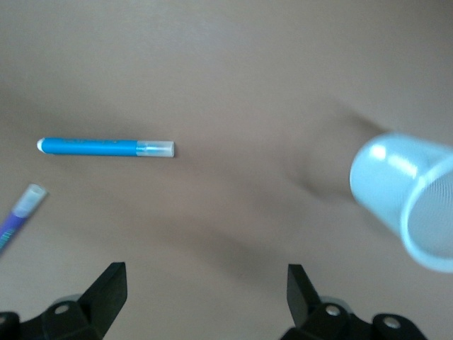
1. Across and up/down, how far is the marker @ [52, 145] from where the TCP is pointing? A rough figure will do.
0.16 metres to the left, then 0.07 metres up.
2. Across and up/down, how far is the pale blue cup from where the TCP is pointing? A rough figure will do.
0.14 metres to the right, then 0.05 metres up.
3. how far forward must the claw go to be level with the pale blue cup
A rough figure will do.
0.05 metres.
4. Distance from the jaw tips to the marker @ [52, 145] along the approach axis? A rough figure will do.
0.11 metres.
